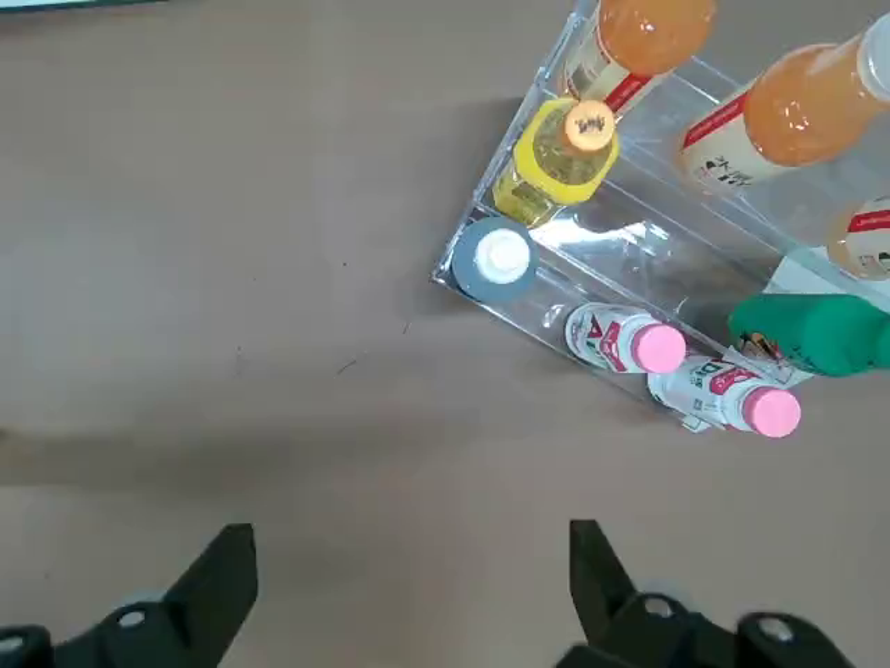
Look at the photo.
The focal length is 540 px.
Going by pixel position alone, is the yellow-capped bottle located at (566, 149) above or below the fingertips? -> above
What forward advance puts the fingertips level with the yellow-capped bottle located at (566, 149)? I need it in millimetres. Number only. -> 172
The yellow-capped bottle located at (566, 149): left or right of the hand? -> right
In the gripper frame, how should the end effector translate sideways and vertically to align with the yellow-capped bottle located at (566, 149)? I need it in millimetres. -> 77 to the right / 143 up
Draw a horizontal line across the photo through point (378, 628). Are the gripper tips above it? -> yes
